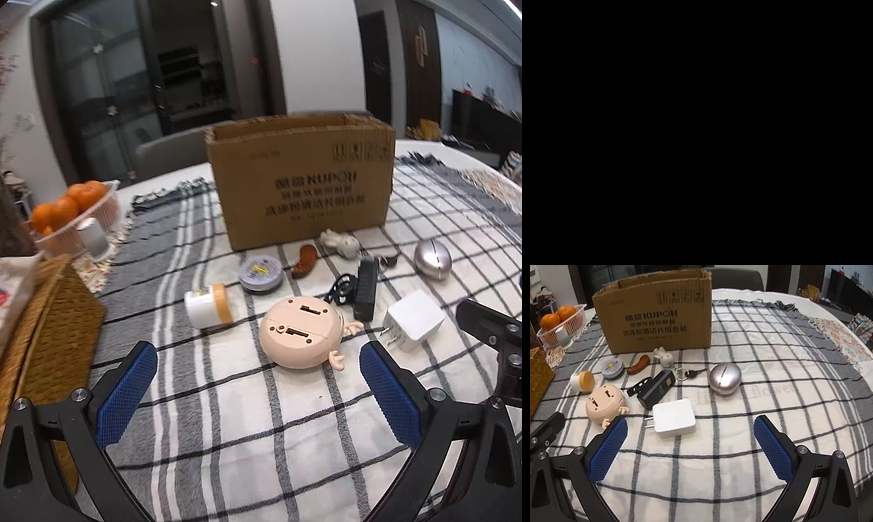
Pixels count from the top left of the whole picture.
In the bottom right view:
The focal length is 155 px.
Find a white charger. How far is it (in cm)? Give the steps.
Location: (674, 418)
Edge pixels: (653, 422), (693, 414)
Span in pixels = √((693 - 653)² + (422 - 414)²) = 41 px
Actual span ≈ 5.4 cm
Distance = focal length × actual span / span in pixels = 155 × 5.4 / 41 = 20.4 cm
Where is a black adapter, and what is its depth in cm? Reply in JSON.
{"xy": [657, 389], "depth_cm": 23.1}
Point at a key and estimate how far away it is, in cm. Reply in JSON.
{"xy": [687, 373], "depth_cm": 27.7}
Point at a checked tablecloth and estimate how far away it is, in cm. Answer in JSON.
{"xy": [738, 451], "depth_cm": 17.5}
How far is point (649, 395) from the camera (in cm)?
22.0
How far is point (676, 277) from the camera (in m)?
0.336
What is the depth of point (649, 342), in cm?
31.4
